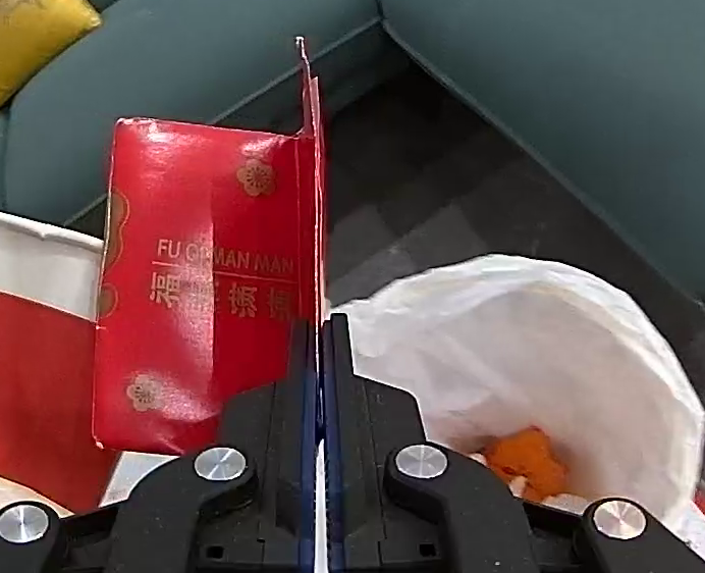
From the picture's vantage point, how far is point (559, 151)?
61.3 cm

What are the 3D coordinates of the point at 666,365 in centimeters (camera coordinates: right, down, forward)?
(16.7, 4.7, 30.8)

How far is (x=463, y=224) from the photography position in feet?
3.407

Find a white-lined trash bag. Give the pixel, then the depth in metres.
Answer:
[533,355], 0.416 metres

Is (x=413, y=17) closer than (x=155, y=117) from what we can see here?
Yes

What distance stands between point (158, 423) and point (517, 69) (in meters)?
0.613

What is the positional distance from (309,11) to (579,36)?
47.1cm

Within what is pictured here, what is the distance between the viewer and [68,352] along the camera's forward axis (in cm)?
14.8

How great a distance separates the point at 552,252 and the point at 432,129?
387 mm

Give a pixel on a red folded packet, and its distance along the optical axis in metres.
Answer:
(207, 283), 0.146 metres

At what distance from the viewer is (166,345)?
141 mm

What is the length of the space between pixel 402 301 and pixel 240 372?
262mm

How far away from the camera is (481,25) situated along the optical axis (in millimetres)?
692

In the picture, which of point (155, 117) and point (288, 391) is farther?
point (155, 117)

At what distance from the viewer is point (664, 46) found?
1.707ft

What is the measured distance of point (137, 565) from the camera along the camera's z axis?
67mm

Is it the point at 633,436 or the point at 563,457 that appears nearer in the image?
the point at 633,436

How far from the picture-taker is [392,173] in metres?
1.165

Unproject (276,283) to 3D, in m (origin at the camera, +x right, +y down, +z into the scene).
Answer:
(-0.018, 0.000, 0.149)
